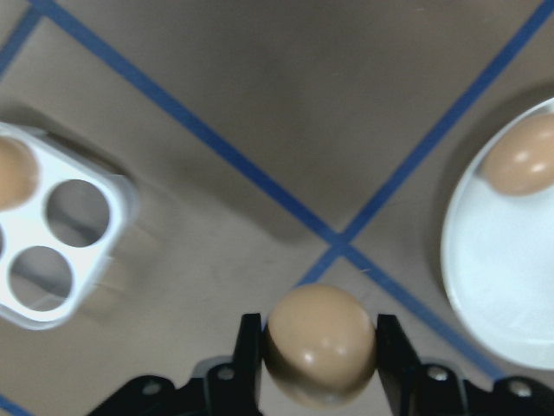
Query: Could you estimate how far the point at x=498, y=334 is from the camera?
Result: Somewhere near 27.7 cm.
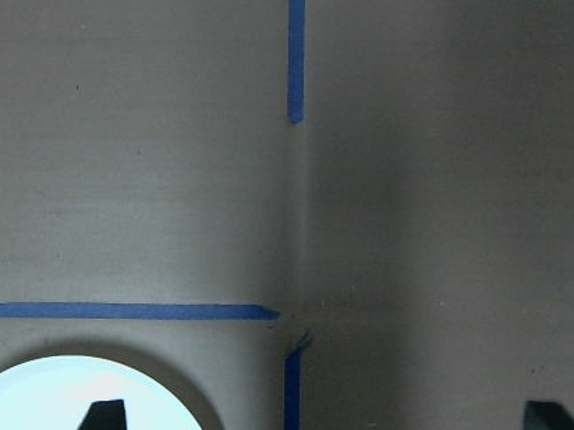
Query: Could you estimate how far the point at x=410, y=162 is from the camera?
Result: Somewhere near 40.3 cm.
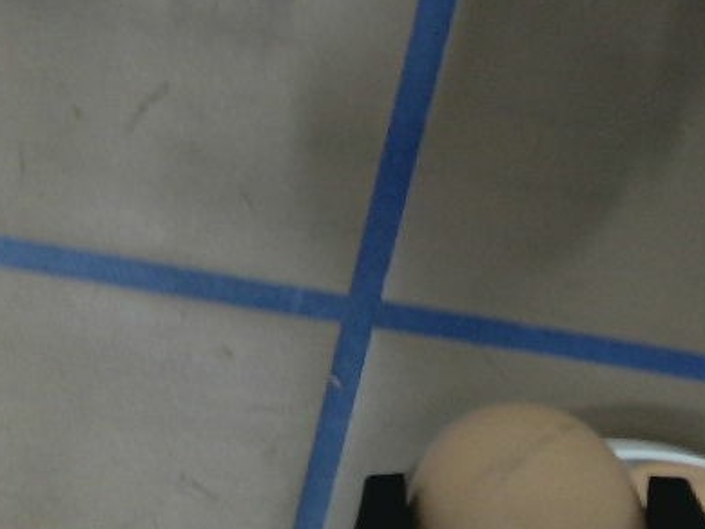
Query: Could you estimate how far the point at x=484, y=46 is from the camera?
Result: Somewhere near 22.4 cm.
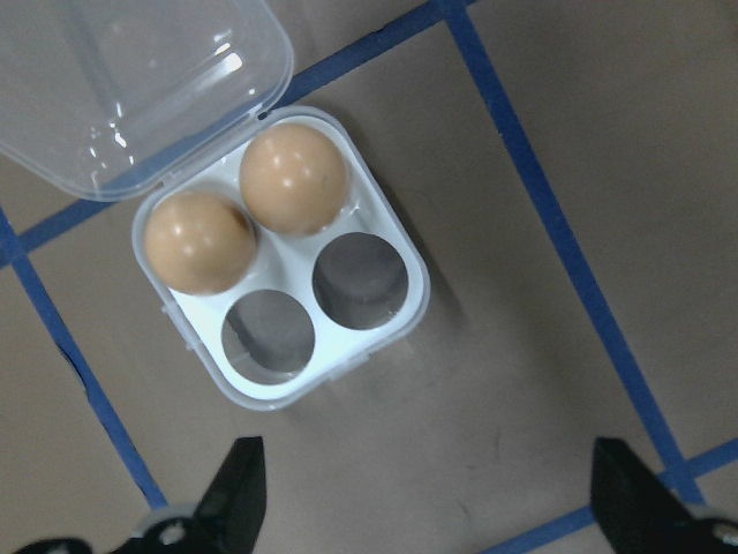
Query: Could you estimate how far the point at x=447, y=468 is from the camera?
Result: Somewhere near 25.9 cm.
